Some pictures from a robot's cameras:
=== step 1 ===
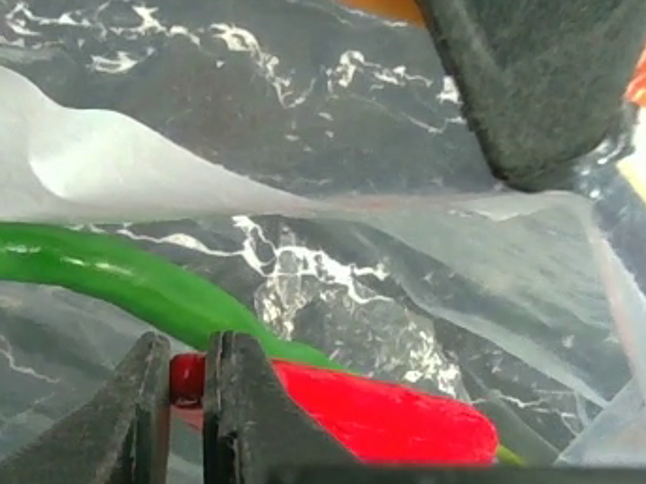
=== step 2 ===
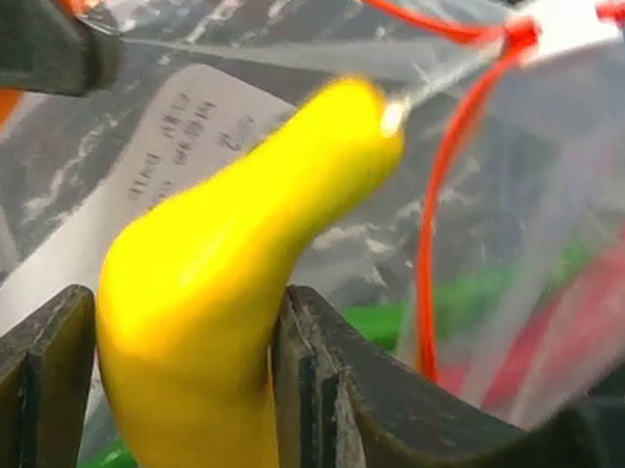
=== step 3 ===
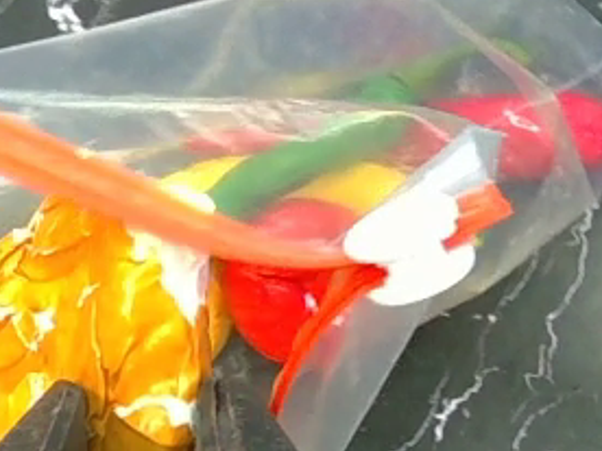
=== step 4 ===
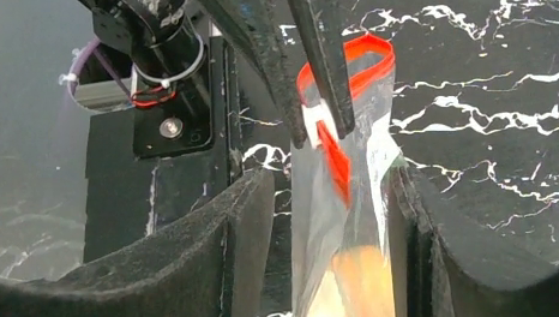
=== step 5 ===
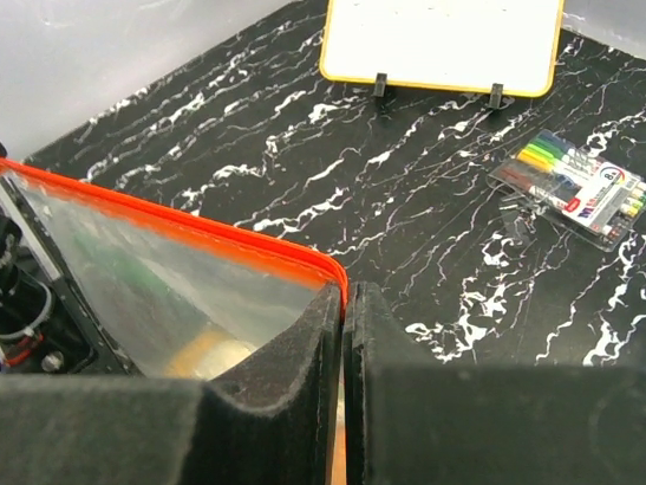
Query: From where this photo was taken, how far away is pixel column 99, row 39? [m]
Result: 0.746 m
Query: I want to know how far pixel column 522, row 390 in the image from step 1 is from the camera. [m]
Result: 0.425 m
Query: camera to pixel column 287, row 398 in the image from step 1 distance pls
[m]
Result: 0.106 m
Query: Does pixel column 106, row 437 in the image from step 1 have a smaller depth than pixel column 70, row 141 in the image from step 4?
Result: Yep
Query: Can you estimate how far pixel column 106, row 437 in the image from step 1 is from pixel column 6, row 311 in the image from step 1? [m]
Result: 0.263 m
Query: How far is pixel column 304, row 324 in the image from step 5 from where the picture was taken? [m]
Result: 0.108 m
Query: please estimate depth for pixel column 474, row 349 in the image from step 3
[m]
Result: 0.357 m
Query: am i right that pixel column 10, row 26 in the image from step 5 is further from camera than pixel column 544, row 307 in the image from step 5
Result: Yep
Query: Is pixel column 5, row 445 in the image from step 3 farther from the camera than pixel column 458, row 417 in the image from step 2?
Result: Yep
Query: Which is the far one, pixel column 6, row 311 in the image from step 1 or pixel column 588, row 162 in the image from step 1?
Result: Pixel column 6, row 311 in the image from step 1
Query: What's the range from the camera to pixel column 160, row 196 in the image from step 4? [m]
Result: 0.454 m
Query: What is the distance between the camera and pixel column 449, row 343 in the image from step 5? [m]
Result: 0.458 m
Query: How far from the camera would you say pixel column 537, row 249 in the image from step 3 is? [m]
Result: 0.355 m
